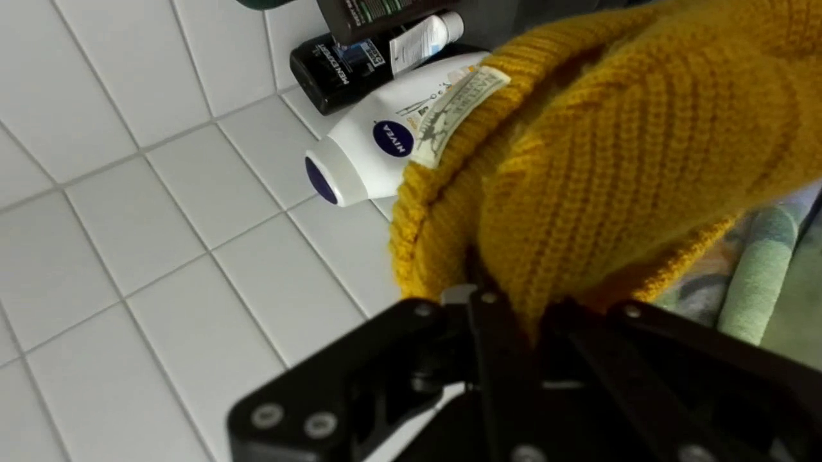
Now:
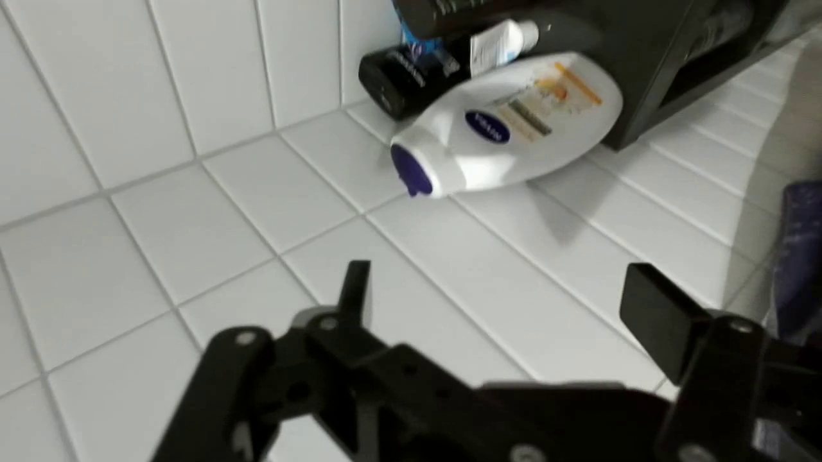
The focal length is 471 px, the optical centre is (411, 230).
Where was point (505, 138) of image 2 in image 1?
[407, 150]
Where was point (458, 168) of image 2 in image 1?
[360, 180]
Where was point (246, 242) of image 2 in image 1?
[182, 238]
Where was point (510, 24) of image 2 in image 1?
[434, 20]
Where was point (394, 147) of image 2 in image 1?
[306, 160]
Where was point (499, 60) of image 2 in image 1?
[424, 54]
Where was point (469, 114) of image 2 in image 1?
[377, 126]
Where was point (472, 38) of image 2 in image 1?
[392, 41]
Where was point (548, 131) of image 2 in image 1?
hidden
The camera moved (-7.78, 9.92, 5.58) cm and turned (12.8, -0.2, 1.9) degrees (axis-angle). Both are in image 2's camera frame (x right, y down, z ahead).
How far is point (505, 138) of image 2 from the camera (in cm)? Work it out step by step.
Same point in image 1: (407, 150)
Lens distortion: small
Without the rotation = (407, 150) rotated by (-12.8, 0.2, -1.9) degrees = (408, 256)
Disparity in y = 256 - 138 = 118 px
Pixels from centre = 256 - 230 = 26 px
Depth = (focal length · move down - pixels from centre · move ahead) / disparity = (471 · 9.92 - 26 · 5.58) / 118 = (4672.32 - 145.08) / 118 = 4527.24 / 118 = 38.4 cm
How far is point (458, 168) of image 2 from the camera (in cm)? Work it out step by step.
Same point in image 1: (360, 180)
Lens distortion: small
Without the rotation = (360, 180) rotated by (-12.8, 0.2, -1.9) degrees = (362, 287)
Disparity in y = 287 - 168 = 119 px
Pixels from centre = 287 - 230 = 57 px
Depth = (focal length · move down - pixels from centre · move ahead) / disparity = (471 · 9.92 - 57 · 5.58) / 119 = (4672.32 - 318.06) / 119 = 4354.26 / 119 = 36.6 cm
